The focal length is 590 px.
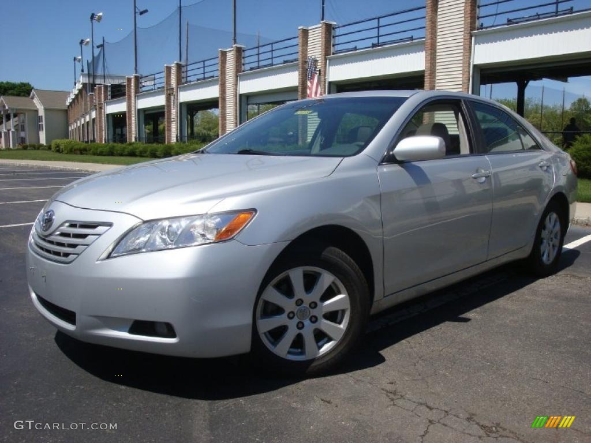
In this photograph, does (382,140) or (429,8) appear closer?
(382,140)

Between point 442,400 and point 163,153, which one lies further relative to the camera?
point 163,153

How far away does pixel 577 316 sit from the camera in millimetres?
4367

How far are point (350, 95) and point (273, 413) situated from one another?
2616mm

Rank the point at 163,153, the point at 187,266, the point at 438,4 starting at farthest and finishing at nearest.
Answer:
the point at 163,153, the point at 438,4, the point at 187,266

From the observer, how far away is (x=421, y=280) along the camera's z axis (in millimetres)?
3857

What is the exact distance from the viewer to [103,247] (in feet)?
9.35

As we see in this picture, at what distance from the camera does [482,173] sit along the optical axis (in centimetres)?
432

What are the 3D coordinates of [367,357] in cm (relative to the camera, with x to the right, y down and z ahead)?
(43, 82, 355)

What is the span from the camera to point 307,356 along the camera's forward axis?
318 cm

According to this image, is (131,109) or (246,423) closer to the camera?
(246,423)

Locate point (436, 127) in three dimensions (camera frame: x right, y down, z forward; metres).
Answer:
(1.03, -0.68, 4.27)

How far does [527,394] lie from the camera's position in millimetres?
3072

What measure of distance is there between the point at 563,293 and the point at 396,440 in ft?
9.96

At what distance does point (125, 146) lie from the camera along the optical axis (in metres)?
40.2

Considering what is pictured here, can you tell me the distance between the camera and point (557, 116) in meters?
30.4

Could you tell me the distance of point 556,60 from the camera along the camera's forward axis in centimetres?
1877

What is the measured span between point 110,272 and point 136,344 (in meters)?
0.38

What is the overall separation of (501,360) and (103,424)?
227cm

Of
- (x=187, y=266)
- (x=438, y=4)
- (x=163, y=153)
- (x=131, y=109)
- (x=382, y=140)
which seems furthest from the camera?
(x=131, y=109)

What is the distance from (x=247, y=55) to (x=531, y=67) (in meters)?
16.9

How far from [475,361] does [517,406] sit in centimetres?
57

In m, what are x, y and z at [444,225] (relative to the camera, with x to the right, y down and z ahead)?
(0.99, 0.03, 3.92)
